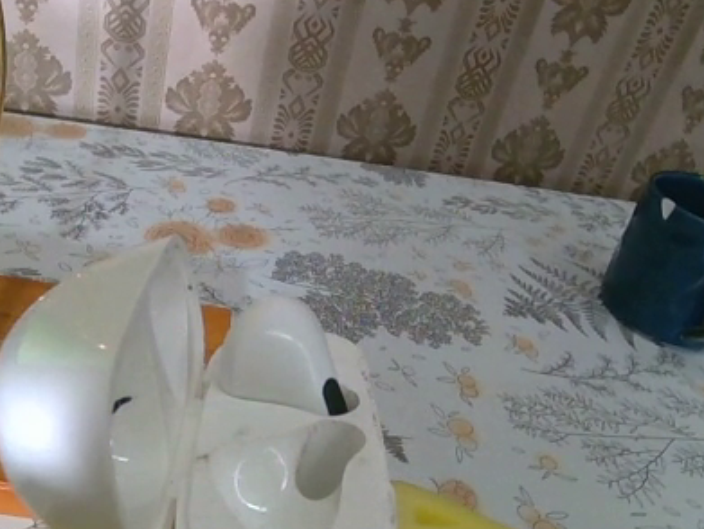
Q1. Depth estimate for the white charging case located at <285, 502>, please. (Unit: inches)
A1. about 2.5 in

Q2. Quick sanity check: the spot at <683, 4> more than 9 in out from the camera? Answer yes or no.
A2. yes

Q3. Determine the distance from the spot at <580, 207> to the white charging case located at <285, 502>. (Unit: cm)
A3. about 60.3 cm

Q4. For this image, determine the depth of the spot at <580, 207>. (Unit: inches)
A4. about 24.7 in

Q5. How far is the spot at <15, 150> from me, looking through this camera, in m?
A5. about 0.463 m

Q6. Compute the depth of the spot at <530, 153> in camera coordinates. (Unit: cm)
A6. about 64.0 cm

